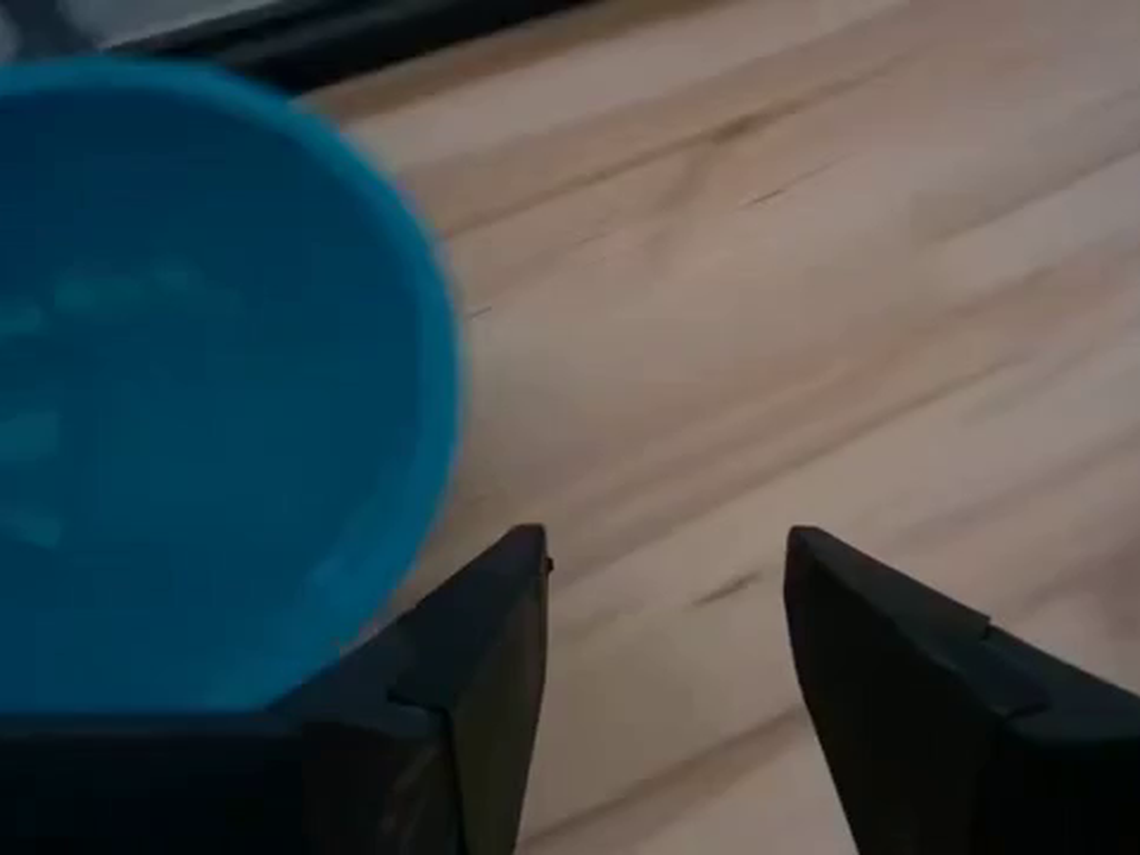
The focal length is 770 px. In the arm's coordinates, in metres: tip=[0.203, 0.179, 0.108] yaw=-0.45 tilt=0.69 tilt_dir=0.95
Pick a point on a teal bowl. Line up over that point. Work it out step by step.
Teal bowl: pixel (108, 378)
Going straight down, the gripper lands at: (594, 633)
Gap right in the picture ≈ -0.141 m
Gap up in the picture ≈ 0.069 m
Picture right, in the arm's axes = (cos(yaw), sin(yaw)) = (cos(-0.45), sin(-0.45)) = (0.900, -0.435)
Picture up, in the arm's axes = (-sin(yaw), cos(yaw)) = (0.435, 0.900)
Move = gap right × picture right + gap up × picture up = -0.141 × (0.900, -0.435) + 0.069 × (0.435, 0.900) = (-0.097, 0.123) m
New position = tip + move = (0.203, 0.179) + (-0.097, 0.123) = (0.106, 0.302) m
Length of the move = √((-0.097)² + 0.123²) = 0.157 m
Already lined up (within 0.02 m)? 0.157 ≥ 0.02, so no
